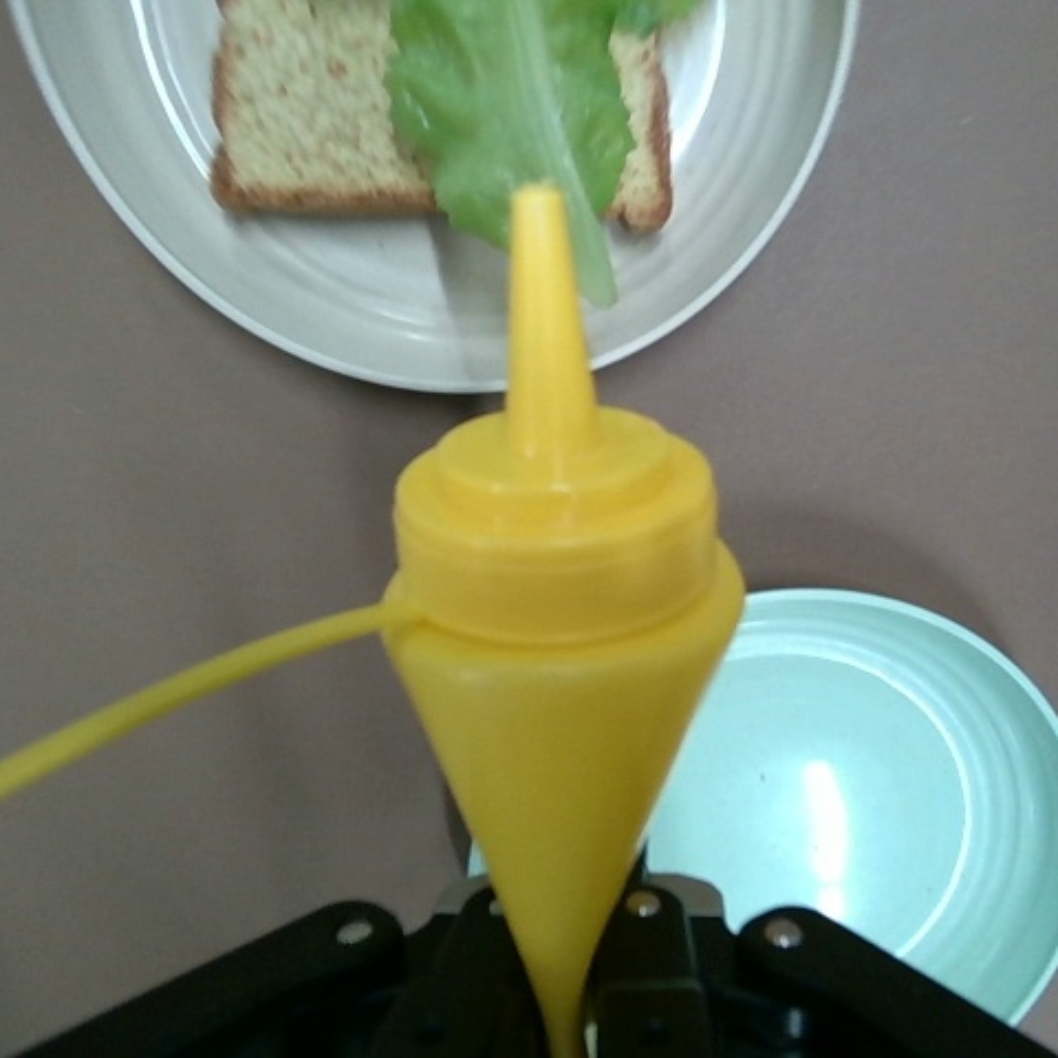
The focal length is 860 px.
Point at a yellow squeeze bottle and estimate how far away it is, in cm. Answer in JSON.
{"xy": [569, 578], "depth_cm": 9.7}
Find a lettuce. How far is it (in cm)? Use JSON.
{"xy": [505, 87], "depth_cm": 19.1}
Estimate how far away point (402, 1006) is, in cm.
9.1
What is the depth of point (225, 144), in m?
0.21
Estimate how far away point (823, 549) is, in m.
0.27
